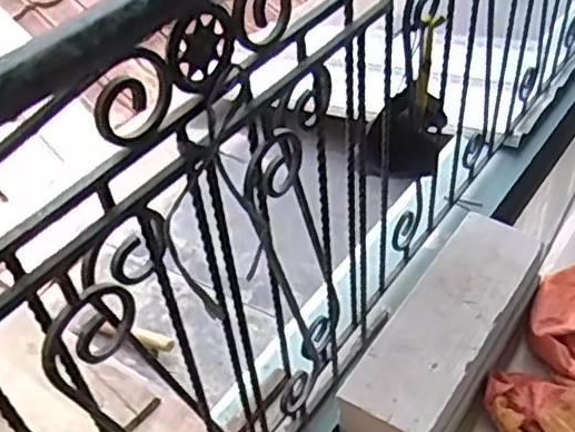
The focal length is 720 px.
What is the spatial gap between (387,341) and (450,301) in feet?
0.606

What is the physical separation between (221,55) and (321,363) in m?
0.774

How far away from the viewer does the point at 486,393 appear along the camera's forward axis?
1.493 m

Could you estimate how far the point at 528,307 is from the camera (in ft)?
5.344

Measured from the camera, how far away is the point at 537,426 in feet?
4.731

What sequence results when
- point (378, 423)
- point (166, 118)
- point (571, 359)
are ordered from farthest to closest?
point (571, 359)
point (378, 423)
point (166, 118)

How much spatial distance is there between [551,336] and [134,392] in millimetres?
903

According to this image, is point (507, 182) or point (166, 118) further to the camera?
point (507, 182)

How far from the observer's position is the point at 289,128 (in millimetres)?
1010

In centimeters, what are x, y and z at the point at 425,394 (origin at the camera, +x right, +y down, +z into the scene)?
(27.0, 34.8, 135.8)

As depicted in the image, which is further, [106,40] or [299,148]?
[299,148]

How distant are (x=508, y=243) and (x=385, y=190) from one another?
0.373 m

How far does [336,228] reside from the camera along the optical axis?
140.9cm

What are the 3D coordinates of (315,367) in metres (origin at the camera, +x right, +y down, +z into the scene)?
(0.060, 0.301, 1.422)

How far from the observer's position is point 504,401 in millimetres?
1480

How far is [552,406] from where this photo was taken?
1457 millimetres

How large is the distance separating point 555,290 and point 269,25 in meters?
1.093

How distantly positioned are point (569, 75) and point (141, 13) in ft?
6.161

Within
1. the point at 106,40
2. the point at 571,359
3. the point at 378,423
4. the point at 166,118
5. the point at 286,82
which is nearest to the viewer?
the point at 106,40

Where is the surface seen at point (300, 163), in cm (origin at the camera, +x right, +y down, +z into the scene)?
(2.6, -7.8, 109.2)

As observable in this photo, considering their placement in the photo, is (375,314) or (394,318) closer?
(394,318)

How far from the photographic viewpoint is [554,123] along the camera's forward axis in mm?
2205

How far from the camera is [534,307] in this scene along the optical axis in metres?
1.614
